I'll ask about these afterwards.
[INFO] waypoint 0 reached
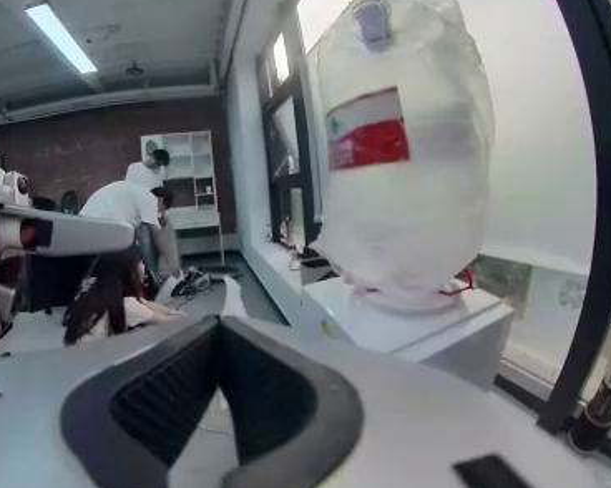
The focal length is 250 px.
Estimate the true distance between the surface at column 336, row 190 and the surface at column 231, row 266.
2.96 m
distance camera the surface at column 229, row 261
3.45 m
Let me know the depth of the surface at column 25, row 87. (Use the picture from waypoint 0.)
1.59 m
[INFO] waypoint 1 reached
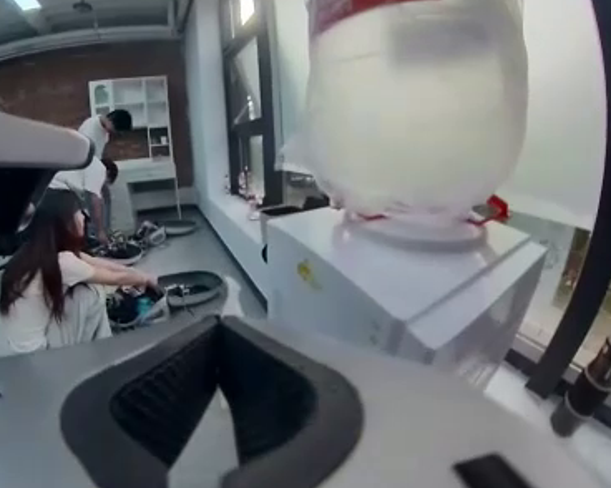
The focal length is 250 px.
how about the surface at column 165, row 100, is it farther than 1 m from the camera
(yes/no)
Yes
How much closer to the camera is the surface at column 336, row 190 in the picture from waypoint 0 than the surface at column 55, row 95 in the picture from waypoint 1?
1.36 m
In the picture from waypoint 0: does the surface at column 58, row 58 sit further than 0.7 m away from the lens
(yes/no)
Yes
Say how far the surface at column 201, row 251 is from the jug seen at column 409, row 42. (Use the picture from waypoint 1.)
2.30 m
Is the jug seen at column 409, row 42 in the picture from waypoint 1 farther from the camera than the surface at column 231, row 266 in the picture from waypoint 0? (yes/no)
No
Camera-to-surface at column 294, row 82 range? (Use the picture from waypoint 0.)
1.76 m
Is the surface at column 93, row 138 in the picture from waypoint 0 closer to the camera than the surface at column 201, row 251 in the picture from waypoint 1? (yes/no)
No
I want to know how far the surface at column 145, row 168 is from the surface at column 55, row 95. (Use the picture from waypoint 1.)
1.67 m
